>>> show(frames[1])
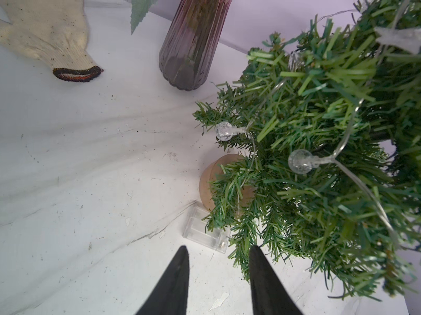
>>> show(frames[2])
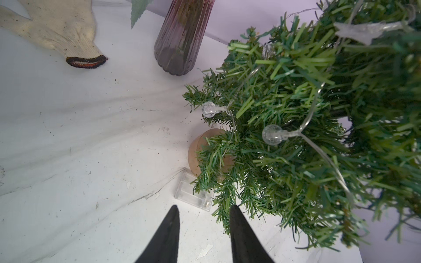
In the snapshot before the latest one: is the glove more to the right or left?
left
